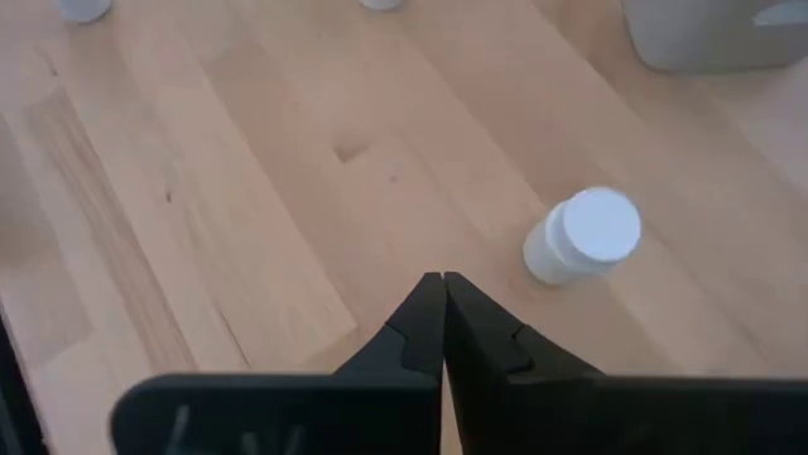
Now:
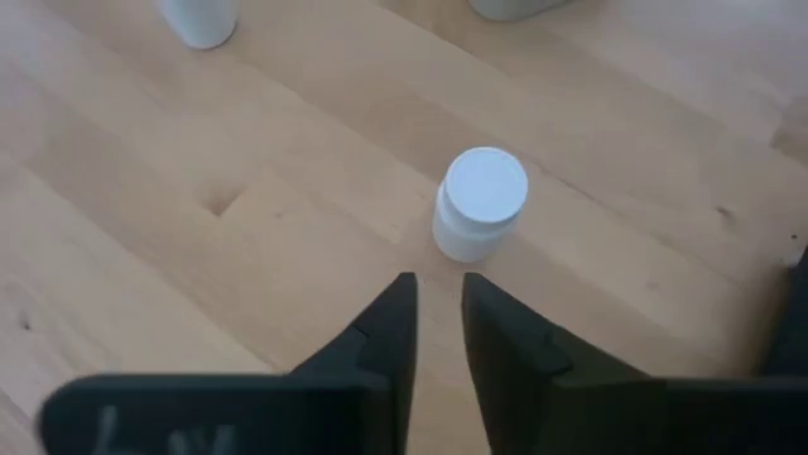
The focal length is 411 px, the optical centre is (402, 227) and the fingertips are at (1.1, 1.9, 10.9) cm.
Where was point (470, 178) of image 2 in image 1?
[588, 215]
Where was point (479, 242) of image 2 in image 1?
[568, 270]
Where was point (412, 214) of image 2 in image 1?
[510, 220]
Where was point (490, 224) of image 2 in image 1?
[594, 260]
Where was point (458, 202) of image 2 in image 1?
[571, 231]
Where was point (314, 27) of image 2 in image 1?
[476, 20]
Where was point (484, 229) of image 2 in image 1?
[586, 262]
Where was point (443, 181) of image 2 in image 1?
[561, 206]
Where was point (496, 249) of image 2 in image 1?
[577, 281]
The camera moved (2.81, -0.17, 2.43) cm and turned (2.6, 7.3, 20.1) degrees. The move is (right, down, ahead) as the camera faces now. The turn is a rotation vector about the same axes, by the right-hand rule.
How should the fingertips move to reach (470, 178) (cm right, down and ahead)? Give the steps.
In image 1: (588, 215)
Lens distortion: small
Without the rotation = (588, 215) rotated by (-2.6, -7.3, -20.1) degrees = (517, 182)
Disparity in x = 517 - 470 = 47 px
Pixels from centre = 517 - 402 = 115 px
Depth = (focal length * move right - pixels from centre * move ahead) / disparity = (411 * 2.81 - 115 * 2.43) / 47 = (1154.91 - 279.45) / 47 = 875.46 / 47 = 18.6 cm
Right of the camera = (x - centre x) * depth / focal length = (470 - 402) * 18.6 / 411 = 3.1 cm
Down from the camera = (y - centre y) * depth / focal length = (178 - 227) * 18.6 / 411 = -2.2 cm
Offset = (right, down, depth) - fingertips = (3.1, -2.2, 18.6) - (1.1, 1.9, 10.9) = (2.0, -4.1, 7.7) cm
Would closing now pinch that exact spot? no
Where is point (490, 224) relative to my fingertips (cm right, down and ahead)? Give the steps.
In image 1: (594, 260)
Lens distortion: small
Without the rotation = (594, 260) rotated by (-2.6, -7.3, -20.1) degrees = (537, 220)
Disparity in x = 537 - 490 = 47 px
Pixels from centre = 537 - 402 = 135 px
Depth = (focal length * move right - pixels from centre * move ahead) / disparity = (411 * 2.81 - 135 * 2.43) / 47 = (1154.91 - 328.05) / 47 = 826.86 / 47 = 17.6 cm
Right of the camera = (x - centre x) * depth / focal length = (490 - 402) * 17.6 / 411 = 3.8 cm
Down from the camera = (y - centre y) * depth / focal length = (224 - 227) * 17.6 / 411 = -0.1 cm
Offset = (right, down, depth) - fingertips = (3.8, -0.1, 17.6) - (1.1, 1.9, 10.9) = (2.7, -2.0, 6.7) cm
Would closing now pinch that exact spot? no
